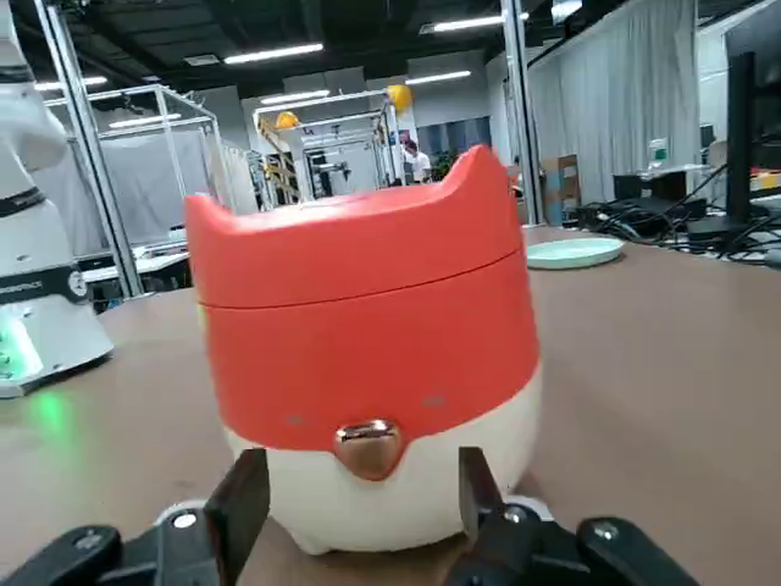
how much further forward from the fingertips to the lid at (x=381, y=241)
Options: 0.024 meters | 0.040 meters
0.024 meters
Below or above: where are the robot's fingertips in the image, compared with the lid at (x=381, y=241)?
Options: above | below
below
